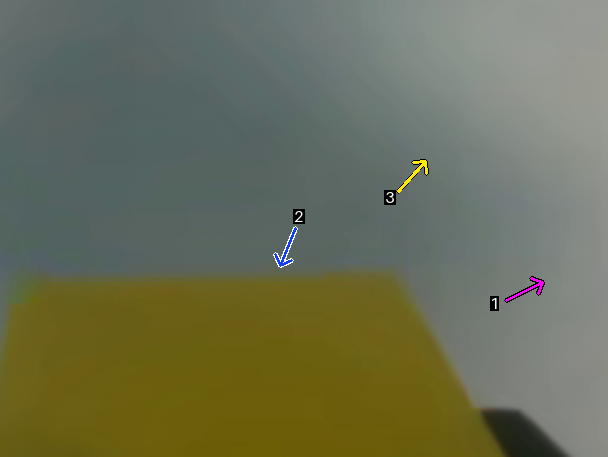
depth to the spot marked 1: 23.1 centimetres.
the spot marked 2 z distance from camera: 23.4 centimetres.
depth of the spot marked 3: 22.7 centimetres.
